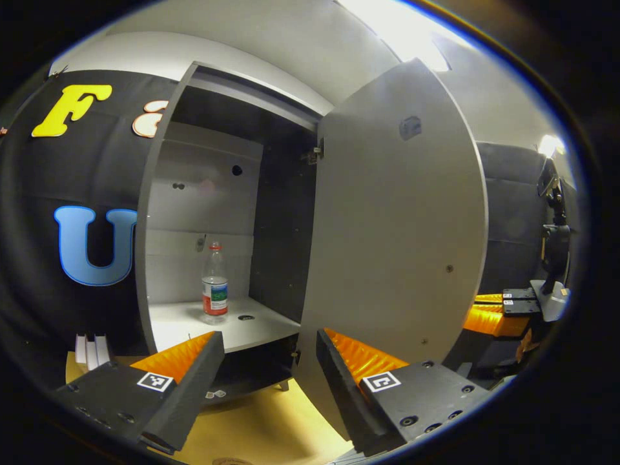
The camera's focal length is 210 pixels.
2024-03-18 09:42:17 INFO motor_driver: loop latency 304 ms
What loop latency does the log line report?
The log line reports a loop latency of 304 ms.

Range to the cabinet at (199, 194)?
52.0 cm.

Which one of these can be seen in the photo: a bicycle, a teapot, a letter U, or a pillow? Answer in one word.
U

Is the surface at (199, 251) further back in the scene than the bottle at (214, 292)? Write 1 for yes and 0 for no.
1

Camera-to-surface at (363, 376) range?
The camera is 8.2 cm from the surface at (363, 376).

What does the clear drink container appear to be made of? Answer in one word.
Plastic

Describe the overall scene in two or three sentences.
A wide fisheye view shows a grey cabinet with its door swung open and a bottle standing on a shelf inside. Colourful letters hang on a black curtain to the left, and two black and orange gripper fingers reach in from the bottom. Bright lights shine from above.

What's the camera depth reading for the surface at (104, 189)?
40.0 cm, roughly.

